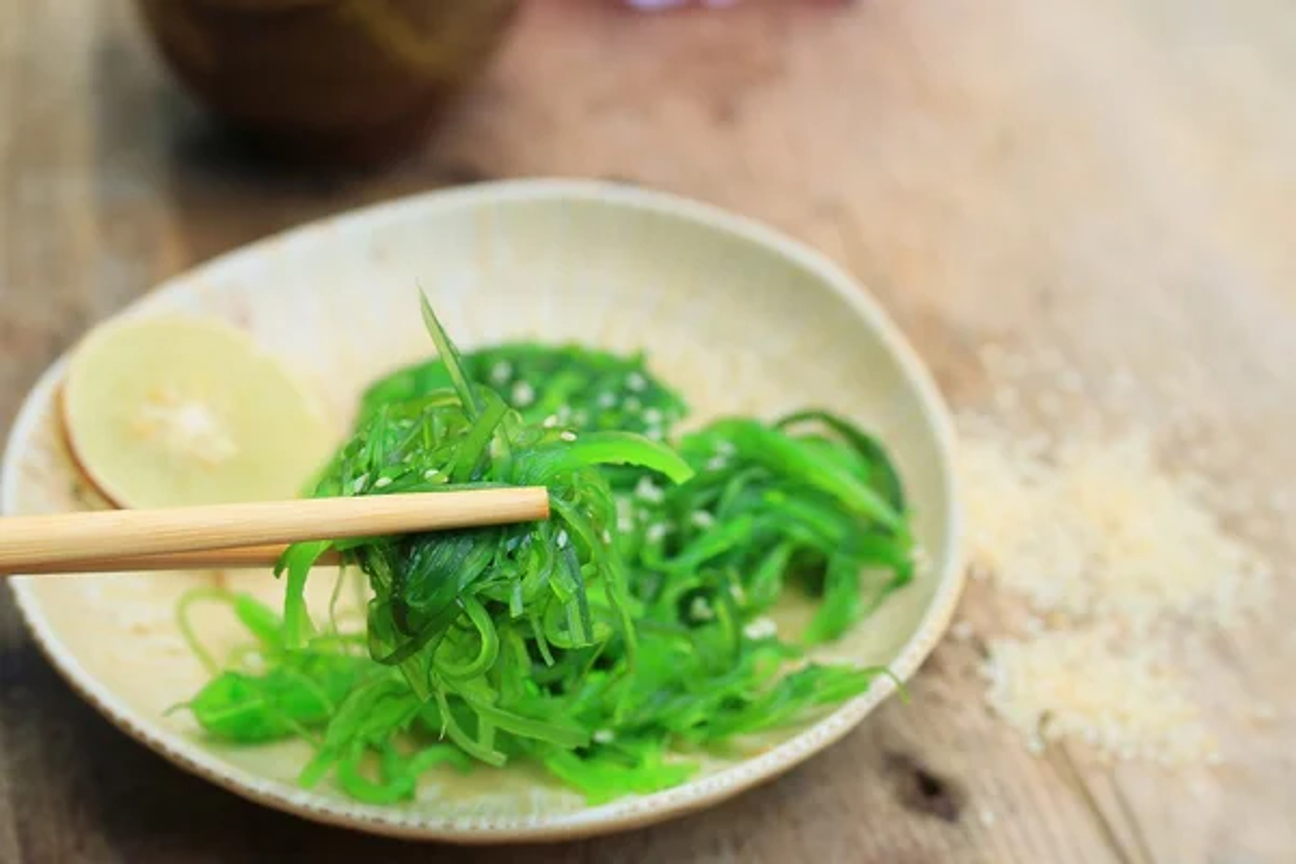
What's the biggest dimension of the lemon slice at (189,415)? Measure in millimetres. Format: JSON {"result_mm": 51}
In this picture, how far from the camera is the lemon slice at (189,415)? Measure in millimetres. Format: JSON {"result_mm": 353}
